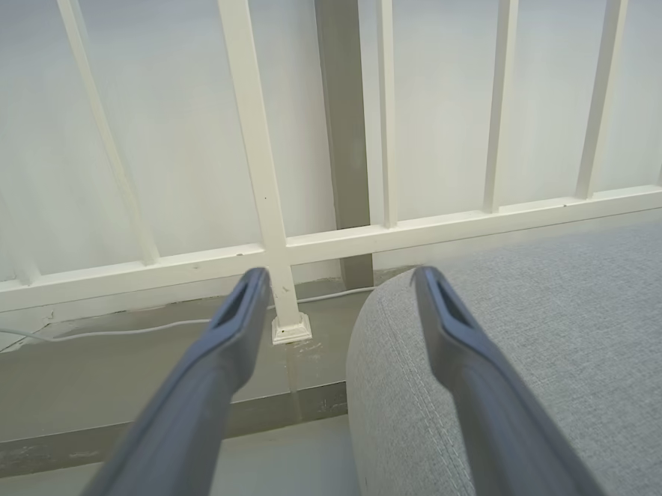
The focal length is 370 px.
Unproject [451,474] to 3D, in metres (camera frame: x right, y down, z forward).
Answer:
(0.065, 0.122, 0.194)

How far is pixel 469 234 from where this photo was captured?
0.660 metres

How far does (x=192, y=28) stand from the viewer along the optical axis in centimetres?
68.6

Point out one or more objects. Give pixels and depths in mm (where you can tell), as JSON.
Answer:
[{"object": "white railing", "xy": [253, 129], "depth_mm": 539}, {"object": "thin cable", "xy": [111, 333]}]

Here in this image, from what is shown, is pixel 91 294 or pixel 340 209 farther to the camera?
pixel 340 209

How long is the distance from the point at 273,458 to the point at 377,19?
0.665 m

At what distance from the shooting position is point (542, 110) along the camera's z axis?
852 millimetres

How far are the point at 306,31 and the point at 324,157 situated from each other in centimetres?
25.8

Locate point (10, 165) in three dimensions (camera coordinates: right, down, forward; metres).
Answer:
(-0.659, -0.170, 0.727)

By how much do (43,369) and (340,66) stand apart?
2.650ft

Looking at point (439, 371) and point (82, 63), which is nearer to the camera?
point (439, 371)

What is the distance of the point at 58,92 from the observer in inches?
27.22

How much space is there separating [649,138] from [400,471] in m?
1.102

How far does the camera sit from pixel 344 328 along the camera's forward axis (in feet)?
2.293

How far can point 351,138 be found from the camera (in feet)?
2.489

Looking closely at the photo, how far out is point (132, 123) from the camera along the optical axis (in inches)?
28.97

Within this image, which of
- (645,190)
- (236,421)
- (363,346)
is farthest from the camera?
(645,190)

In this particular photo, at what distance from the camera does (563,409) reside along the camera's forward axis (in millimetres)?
192
